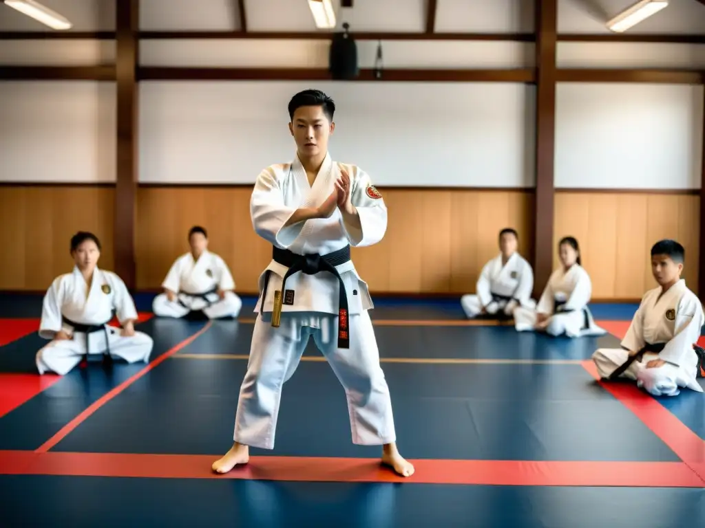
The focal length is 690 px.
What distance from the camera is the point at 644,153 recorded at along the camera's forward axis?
9.21 meters

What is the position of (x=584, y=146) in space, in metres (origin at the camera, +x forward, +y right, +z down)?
(9.26, 3.13, -1.59)

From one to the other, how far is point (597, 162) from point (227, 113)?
5046mm

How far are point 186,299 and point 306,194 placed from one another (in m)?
5.04

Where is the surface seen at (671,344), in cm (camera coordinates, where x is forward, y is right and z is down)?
(439, 204, 51)

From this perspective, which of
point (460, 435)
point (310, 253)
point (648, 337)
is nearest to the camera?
point (310, 253)

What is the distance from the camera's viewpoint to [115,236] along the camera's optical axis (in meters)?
9.29

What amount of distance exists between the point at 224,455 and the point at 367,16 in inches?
294

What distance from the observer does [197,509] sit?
2.68 metres

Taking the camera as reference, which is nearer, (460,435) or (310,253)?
(310,253)

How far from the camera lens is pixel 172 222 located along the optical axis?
31.1 feet

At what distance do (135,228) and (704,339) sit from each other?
701 centimetres

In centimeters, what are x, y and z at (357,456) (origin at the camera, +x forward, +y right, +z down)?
(331, 2, 93)

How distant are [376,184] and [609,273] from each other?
11.1ft

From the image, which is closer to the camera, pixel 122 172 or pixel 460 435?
pixel 460 435

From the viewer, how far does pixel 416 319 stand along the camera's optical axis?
7.71m

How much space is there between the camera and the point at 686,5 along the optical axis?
29.9ft

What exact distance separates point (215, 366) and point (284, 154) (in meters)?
4.79

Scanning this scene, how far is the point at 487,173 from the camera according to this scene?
9367mm

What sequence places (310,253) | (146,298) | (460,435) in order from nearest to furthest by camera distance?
1. (310,253)
2. (460,435)
3. (146,298)

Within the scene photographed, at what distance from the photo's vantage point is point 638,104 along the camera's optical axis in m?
9.20

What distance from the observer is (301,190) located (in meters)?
3.01

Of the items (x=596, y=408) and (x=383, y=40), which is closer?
(x=596, y=408)
